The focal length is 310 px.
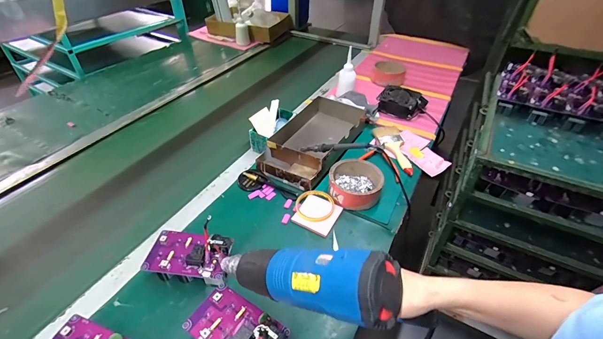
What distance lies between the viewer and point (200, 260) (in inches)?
20.42

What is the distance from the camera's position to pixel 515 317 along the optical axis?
33.5 centimetres

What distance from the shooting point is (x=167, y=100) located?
1.061 metres

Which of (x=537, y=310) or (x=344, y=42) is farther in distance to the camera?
(x=344, y=42)

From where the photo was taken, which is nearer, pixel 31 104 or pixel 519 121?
pixel 519 121

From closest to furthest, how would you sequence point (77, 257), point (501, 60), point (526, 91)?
point (77, 257), point (526, 91), point (501, 60)

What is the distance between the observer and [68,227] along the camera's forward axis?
2.067ft

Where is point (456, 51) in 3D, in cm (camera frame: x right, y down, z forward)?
(66.9, -50.9, 132.4)

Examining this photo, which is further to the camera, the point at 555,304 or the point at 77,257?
the point at 77,257

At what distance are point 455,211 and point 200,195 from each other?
683 mm

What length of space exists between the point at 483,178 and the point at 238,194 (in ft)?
2.039

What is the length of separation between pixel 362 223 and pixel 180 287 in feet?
1.242

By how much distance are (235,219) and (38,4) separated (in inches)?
18.29

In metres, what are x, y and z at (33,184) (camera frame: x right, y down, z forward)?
(-0.616, 0.034, 0.706)

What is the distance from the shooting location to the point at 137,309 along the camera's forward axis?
51.9cm

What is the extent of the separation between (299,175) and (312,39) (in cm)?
103.9

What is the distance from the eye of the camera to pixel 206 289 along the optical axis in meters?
0.548

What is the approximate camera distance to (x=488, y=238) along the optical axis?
87.6 cm

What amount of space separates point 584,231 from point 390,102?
575 mm

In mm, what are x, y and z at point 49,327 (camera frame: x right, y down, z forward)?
(-404, 253, 492)

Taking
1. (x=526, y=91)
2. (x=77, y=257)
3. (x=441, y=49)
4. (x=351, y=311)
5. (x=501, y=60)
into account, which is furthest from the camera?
(x=441, y=49)

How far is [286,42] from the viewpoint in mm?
1554

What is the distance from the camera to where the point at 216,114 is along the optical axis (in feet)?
3.374
